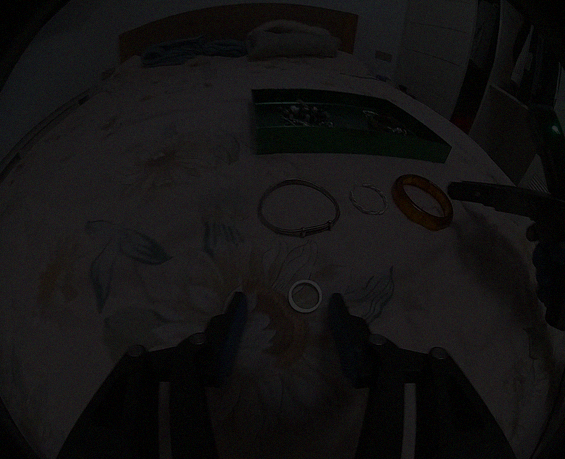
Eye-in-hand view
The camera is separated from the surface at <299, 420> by 3.3 in.
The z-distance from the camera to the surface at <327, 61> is 35.3 in.
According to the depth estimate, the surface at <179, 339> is 4.1 in from the camera.
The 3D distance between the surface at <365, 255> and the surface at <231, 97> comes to 16.5 in.
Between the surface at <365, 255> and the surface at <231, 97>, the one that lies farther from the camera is the surface at <231, 97>.
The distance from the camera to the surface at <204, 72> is 26.6 in.
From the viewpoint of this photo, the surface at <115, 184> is 7.3 in away.
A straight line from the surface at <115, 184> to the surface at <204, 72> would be 32.7 in long.
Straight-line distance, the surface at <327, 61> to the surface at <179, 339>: 52.9 in.
